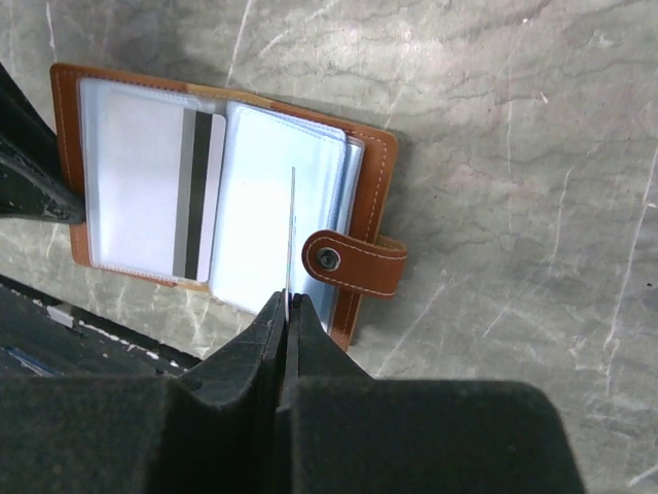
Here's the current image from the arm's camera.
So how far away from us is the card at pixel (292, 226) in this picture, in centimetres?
approx. 18.8 cm

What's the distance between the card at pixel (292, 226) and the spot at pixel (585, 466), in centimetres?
approx. 15.1 cm

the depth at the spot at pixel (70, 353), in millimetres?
approx. 326 mm

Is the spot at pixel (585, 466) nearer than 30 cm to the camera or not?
yep

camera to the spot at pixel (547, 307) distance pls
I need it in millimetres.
approx. 169 mm

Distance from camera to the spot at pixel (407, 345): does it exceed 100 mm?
yep

